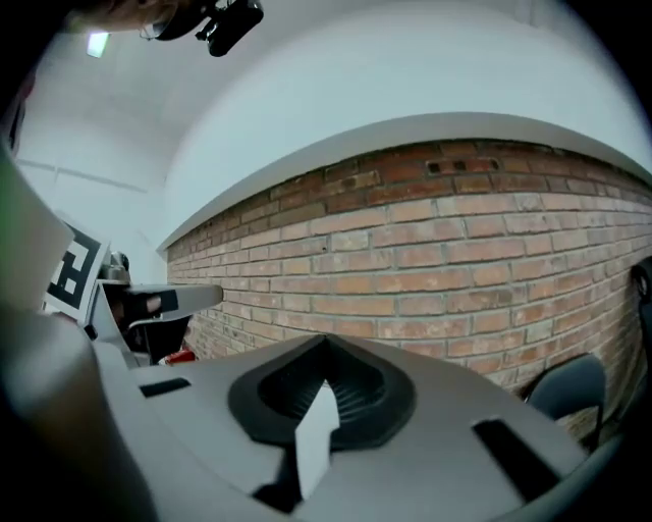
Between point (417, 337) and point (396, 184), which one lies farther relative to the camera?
point (396, 184)

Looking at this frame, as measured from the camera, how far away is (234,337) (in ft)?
1.99

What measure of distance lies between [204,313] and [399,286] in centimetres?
102.4

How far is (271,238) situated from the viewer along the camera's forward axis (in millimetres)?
536

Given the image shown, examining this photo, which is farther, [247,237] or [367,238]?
[247,237]

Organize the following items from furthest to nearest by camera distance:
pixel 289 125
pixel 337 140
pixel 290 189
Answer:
1. pixel 290 189
2. pixel 289 125
3. pixel 337 140

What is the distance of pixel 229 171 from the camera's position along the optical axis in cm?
45.6

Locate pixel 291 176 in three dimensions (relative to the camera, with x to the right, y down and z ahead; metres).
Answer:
(-0.110, -0.264, 0.452)

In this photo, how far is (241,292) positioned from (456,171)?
0.84 metres

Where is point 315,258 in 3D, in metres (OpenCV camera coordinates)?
(-0.033, -0.003, 0.454)

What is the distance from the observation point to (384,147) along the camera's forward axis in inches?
13.05

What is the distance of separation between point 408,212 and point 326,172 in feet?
0.91

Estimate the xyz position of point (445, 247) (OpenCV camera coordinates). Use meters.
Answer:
(0.281, -0.029, 0.310)

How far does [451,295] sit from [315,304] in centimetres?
36.0

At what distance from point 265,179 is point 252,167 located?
5.9 cm

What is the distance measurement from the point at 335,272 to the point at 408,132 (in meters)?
0.40

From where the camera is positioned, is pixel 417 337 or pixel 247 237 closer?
pixel 417 337

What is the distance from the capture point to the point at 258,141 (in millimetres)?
399

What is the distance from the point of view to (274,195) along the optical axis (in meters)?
0.54

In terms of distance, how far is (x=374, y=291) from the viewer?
0.38 metres

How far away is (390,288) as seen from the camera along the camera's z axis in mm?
359

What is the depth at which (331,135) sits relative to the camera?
0.29m

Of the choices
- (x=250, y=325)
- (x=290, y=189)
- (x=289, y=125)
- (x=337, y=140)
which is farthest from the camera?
(x=250, y=325)
